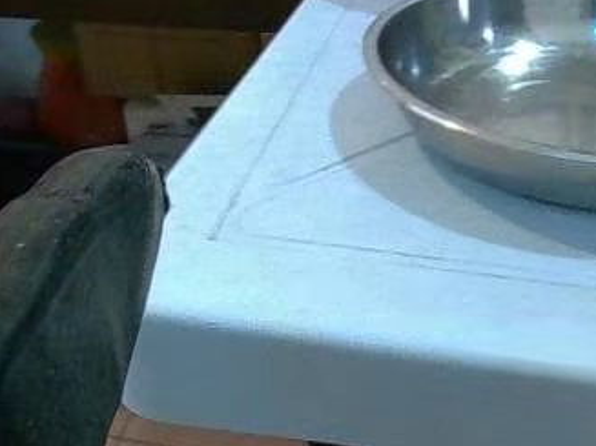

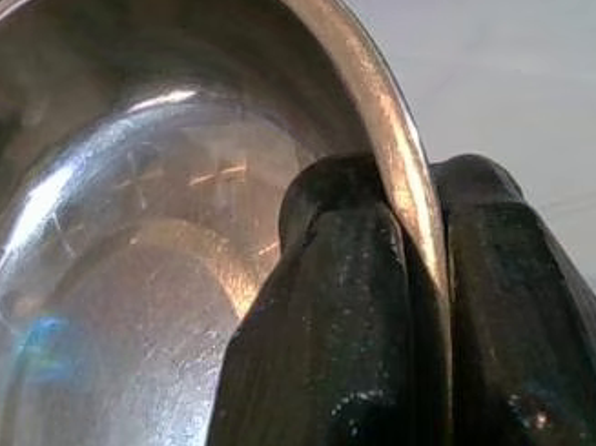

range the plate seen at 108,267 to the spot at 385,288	4.3 inches
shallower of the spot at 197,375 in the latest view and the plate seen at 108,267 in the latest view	The spot at 197,375 in the latest view
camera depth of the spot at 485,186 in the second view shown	3.3 inches
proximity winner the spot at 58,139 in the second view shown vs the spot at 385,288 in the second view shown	The spot at 385,288 in the second view shown
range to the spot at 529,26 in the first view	12.0 inches
